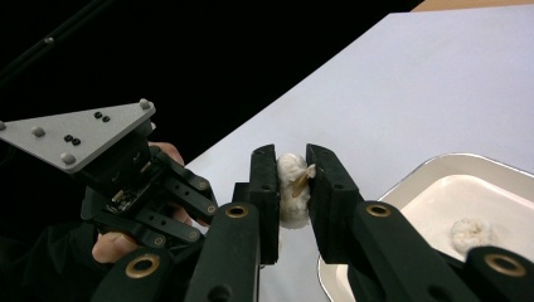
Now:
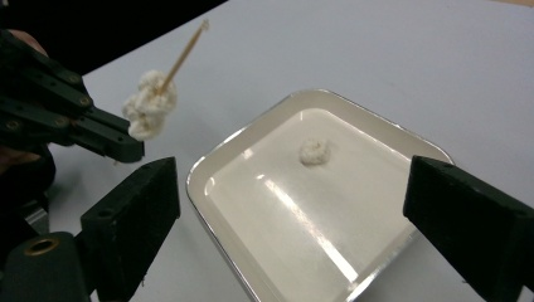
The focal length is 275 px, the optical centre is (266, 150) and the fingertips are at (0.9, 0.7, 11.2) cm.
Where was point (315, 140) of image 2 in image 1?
[472, 222]
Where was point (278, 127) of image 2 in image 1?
[415, 200]
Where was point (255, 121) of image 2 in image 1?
[385, 195]
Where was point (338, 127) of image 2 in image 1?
[502, 202]
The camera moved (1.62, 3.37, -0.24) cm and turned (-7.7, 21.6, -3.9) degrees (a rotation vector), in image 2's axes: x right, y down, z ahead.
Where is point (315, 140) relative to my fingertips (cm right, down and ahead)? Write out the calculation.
Match in image 1: (472, 222)
Lens distortion: small
Without the rotation = (472, 222) rotated by (7.7, -21.6, 3.9) degrees = (335, 183)
Disparity in y = 183 − 140 = 43 px
Pixels from centre = 183 − 150 = 33 px
Depth = (focal length × move down − pixels from centre × move ahead) / disparity = (275 × 3.37 − 33 × (-0.24)) / 43 = (926.75 − (-7.92)) / 43 = 934.67 / 43 = 21.7 cm
Right of the camera = (x − centre x) × depth / focal length = (315 − 266) × 21.7 / 275 = 3.9 cm
Down from the camera = (y − centre y) × depth / focal length = (140 − 150) × 21.7 / 275 = -0.8 cm
From the fingertips = (right, down, depth) − fingertips = (3.9, -0.8, 21.7) − (0.9, 0.7, 11.2) = (3.0, -1.5, 10.5) cm
If I closed now, would that point be between the fingertips? no
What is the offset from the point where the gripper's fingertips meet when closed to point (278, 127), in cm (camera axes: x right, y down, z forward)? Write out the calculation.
Match in image 1: (415, 200)
Lens distortion: small
Without the rotation = (415, 200) rotated by (7.7, -21.6, 3.9) degrees = (296, 164)
Disparity in y = 164 − 127 = 37 px
Pixels from centre = 164 − 150 = 14 px
Depth = (focal length × move down − pixels from centre × move ahead) / disparity = (275 × 3.37 − 14 × (-0.24)) / 37 = (926.75 − (-3.36)) / 37 = 930.11 / 37 = 25.1 cm
Right of the camera = (x − centre x) × depth / focal length = (278 − 266) × 25.1 / 275 = 1.1 cm
Down from the camera = (y − centre y) × depth / focal length = (127 − 150) × 25.1 / 275 = -2.1 cm
From the fingertips = (right, down, depth) − fingertips = (1.1, -2.1, 25.1) − (0.9, 0.7, 11.2) = (0.2, -2.8, 13.9) cm
If I closed now, would that point be between the fingertips? no
